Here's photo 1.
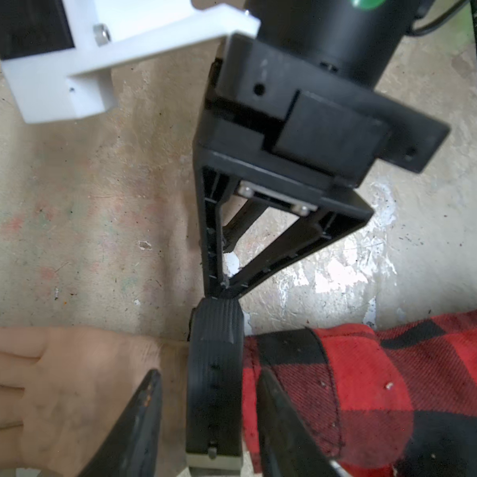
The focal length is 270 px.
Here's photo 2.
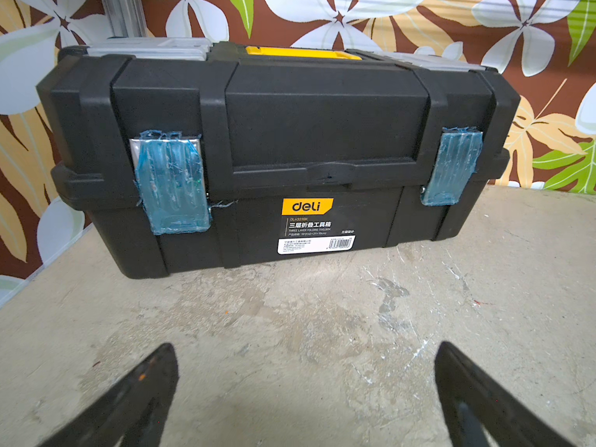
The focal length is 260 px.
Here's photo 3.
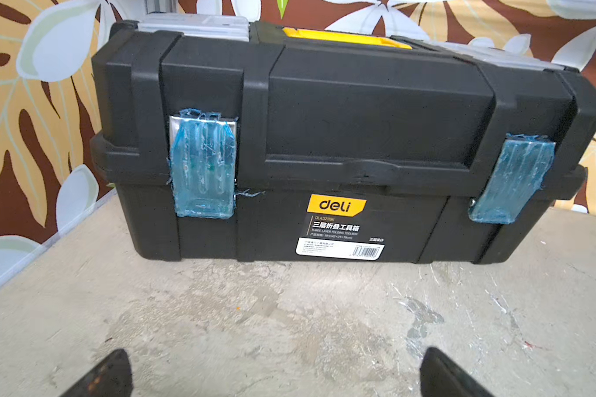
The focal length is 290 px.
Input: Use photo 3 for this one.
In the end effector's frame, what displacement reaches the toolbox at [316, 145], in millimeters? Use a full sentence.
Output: Your fingertips get to the toolbox at [316, 145] if you move the hand 28 millimetres right, 22 millimetres up and 152 millimetres forward.
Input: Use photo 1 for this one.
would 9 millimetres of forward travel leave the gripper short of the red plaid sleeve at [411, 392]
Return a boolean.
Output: True
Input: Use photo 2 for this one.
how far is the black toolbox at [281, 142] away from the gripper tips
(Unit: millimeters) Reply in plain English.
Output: Straight-line range from the fingertips to the black toolbox at [281, 142]: 153 millimetres.
